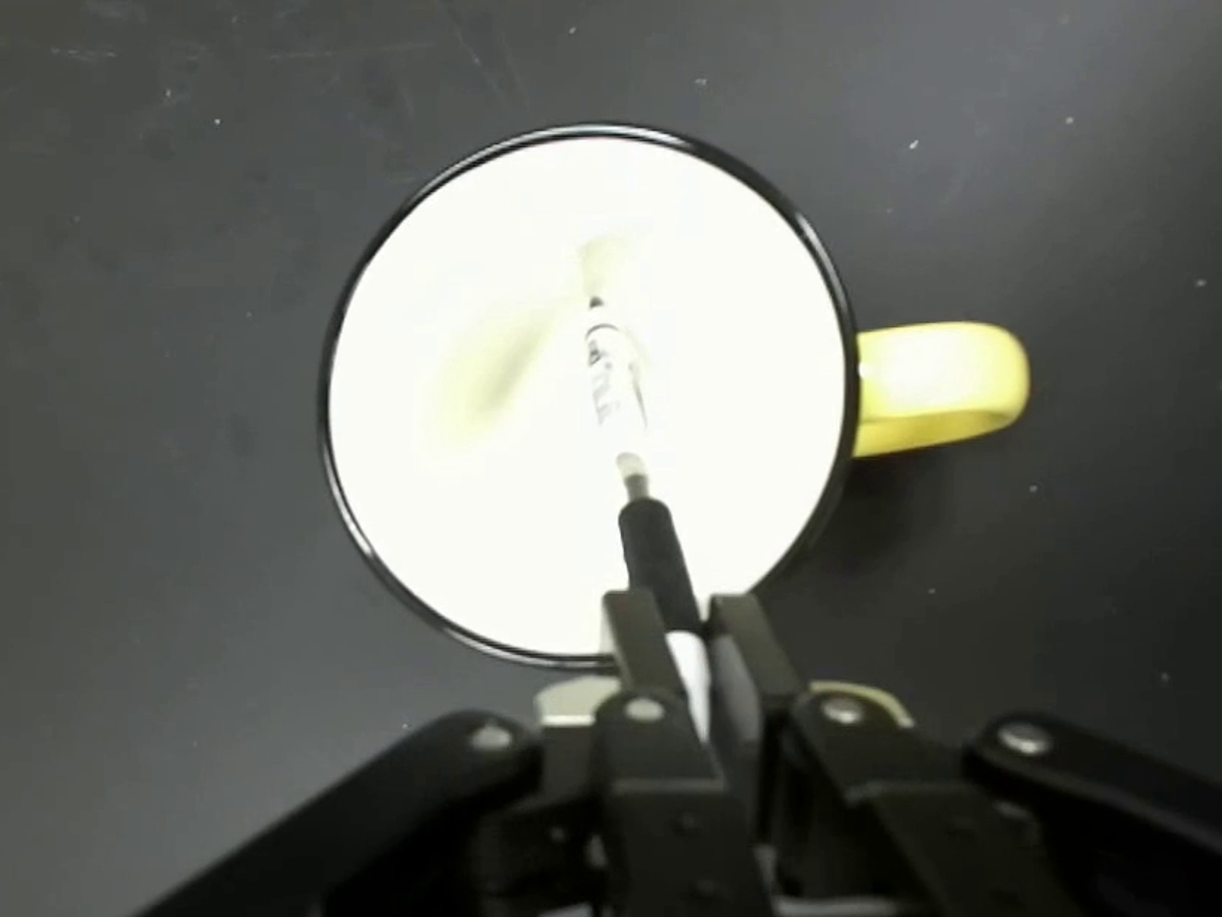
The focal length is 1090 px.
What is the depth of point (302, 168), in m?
0.304
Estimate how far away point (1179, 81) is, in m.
0.247
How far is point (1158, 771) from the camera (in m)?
0.116
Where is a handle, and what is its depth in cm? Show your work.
Position in the image: (944, 369)
Edges: (929, 324), (946, 442)
Apparent size = sqrt((946 - 929)**2 + (442 - 324)**2) = 119 px
Physical size ~ 2.1 cm
Distance = focal length * physical size / apparent size = 1090 * 2.1 / 119 = 19.2 cm
